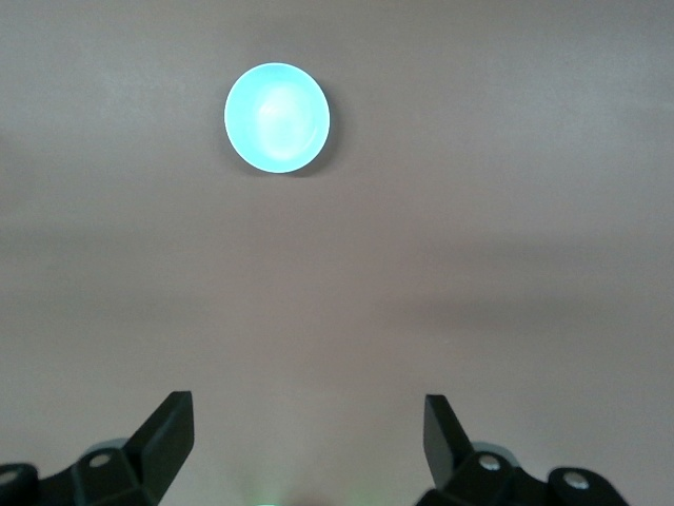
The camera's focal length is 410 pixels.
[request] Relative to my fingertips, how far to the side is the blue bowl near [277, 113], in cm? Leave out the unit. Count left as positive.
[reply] 6.0
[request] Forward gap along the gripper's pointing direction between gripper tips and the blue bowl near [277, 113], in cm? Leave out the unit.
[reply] 34.7
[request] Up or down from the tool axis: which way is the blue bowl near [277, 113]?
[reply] up
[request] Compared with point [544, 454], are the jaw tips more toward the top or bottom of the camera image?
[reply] top
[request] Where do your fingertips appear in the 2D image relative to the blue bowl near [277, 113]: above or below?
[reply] below
